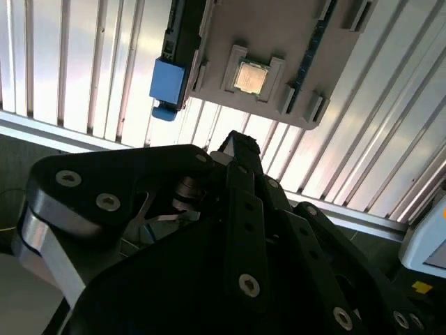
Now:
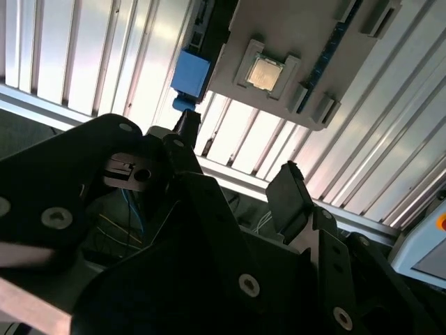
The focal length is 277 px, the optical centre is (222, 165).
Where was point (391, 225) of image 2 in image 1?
[398, 220]
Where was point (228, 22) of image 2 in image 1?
[198, 29]
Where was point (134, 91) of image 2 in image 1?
[126, 105]
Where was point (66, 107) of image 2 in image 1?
[62, 127]
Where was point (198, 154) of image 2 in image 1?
hidden
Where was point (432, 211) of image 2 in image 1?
[437, 202]
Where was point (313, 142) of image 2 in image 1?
[308, 141]
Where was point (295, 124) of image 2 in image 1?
[287, 125]
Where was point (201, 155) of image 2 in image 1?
hidden
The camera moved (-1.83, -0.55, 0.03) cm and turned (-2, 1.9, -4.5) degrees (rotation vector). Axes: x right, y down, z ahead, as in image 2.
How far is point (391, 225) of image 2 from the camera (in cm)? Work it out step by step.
Same point in image 1: (398, 220)
Lens distortion: small
Without the rotation = (398, 220) rotated by (2, -1.9, 4.5) degrees = (380, 222)
Disparity in x = 380 - 391 = -11 px
Pixels from centre = 380 - 222 = 158 px
Depth = (focal length * move right - pixels from centre * move ahead) / disparity = (277 * (-1.83) - 158 * 0.03) / (-11) = (-506.91 - 4.74) / (-11) = -511.65 / (-11) = 46.5 cm
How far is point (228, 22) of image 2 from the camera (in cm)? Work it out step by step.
Same point in image 1: (198, 29)
Lens distortion: small
Without the rotation = (198, 29) rotated by (2, -1.9, 4.5) degrees = (200, 15)
Disparity in x = 200 - 228 = -28 px
Pixels from centre = 200 - 222 = -22 px
Depth = (focal length * move right - pixels from centre * move ahead) / disparity = (277 * (-1.83) - (-22) * 0.03) / (-28) = (-506.91 - (-0.66)) / (-28) = -506.25 / (-28) = 18.1 cm
